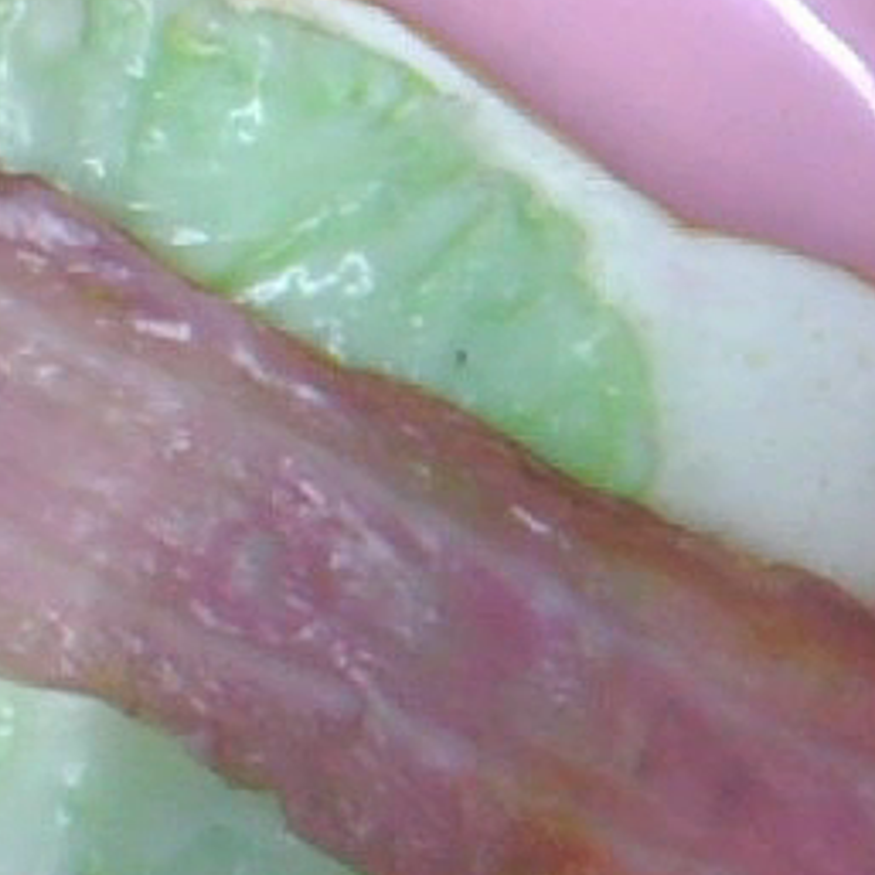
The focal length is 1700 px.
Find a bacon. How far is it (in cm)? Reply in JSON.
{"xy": [604, 733], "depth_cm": 16.9}
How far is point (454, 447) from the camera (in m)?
0.173
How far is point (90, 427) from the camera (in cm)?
18.0
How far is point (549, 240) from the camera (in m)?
0.182
